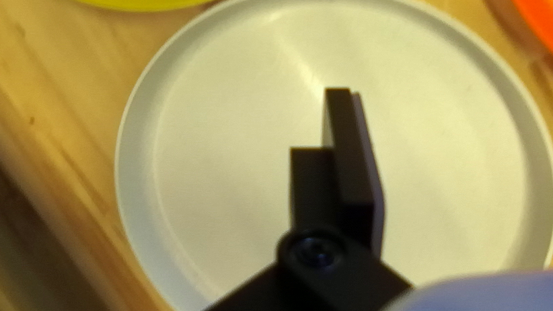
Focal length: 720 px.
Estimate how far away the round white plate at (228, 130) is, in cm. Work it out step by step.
True span: about 23.8 cm
Edge pixels: (115, 168), (537, 108)
Span in the image = sqrt((537 - 115)^2 + (168 - 108)^2) = 426 px
Depth = focal length * true span / span in the image = 720 * 23.8 / 426 = 40.2 cm
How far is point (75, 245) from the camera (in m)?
0.486
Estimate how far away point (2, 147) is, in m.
0.470
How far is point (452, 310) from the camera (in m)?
0.075
